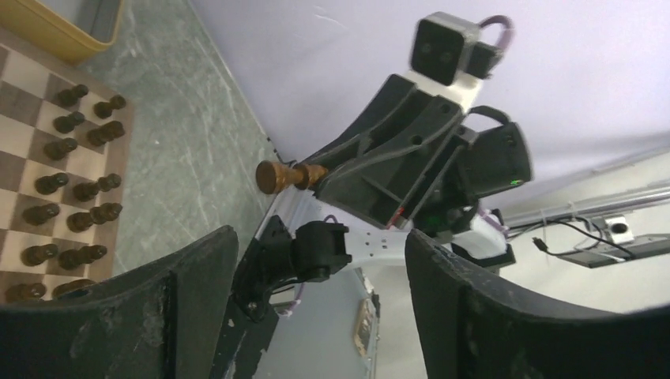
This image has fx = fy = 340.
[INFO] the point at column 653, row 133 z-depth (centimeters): 65.0
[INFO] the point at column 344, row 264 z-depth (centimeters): 50.7
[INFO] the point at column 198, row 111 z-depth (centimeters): 53.3
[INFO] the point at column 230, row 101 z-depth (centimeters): 62.3
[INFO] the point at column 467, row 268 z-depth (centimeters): 9.6
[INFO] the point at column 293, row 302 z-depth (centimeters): 61.1
